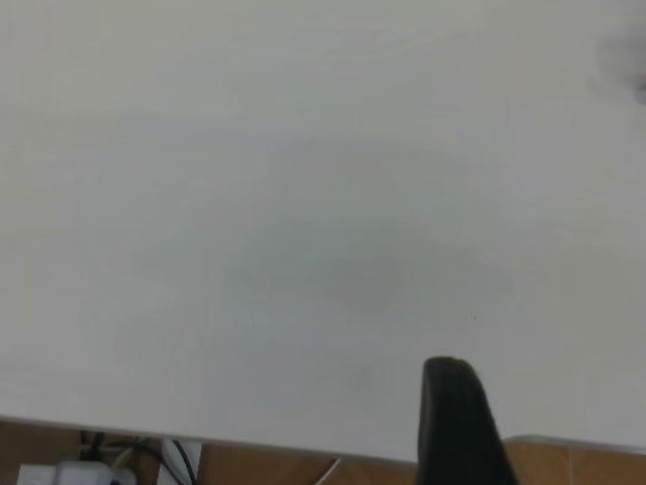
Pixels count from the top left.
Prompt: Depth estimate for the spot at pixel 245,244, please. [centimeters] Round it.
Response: 52 centimeters

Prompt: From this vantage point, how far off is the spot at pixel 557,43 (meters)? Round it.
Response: 0.61 meters

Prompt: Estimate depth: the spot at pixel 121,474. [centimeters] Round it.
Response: 114 centimeters

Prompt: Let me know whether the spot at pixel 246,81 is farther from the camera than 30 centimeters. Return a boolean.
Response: True

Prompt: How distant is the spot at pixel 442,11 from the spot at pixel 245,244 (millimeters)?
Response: 268 millimeters

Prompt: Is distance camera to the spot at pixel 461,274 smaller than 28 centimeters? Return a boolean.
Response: False

